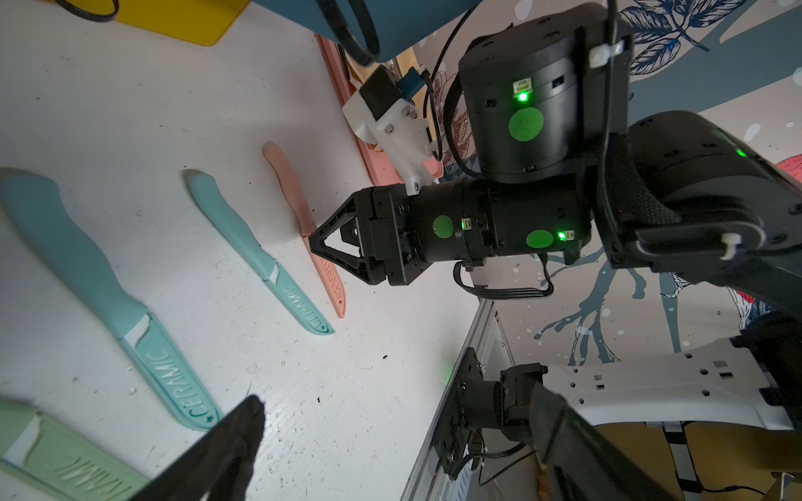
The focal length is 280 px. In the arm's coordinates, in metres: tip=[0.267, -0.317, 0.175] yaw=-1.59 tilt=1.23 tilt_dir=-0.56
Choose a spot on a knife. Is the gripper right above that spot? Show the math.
Knife: pixel (277, 159)
Going straight down, the gripper lands at: (192, 401)
Offset right in the picture: about 0.012 m
Offset up in the picture: about 0.193 m
Picture right, in the arm's axes = (cos(yaw), sin(yaw)) = (cos(-1.59), sin(-1.59)) = (-0.019, -1.000)
Picture up, in the arm's axes = (-sin(yaw), cos(yaw)) = (1.000, -0.019)
Move = offset right * picture right + offset up * picture up = 0.012 * (-0.019, -1.000) + 0.193 * (1.000, -0.019) = (0.193, -0.016) m
Target = tip + move = (0.267, -0.317) + (0.193, -0.016) = (0.460, -0.333) m
Distance to move = sqrt(0.193^2 + (-0.016)^2) = 0.194 m
Lined up (within 0.02 m)? 0.194 >= 0.02, so no
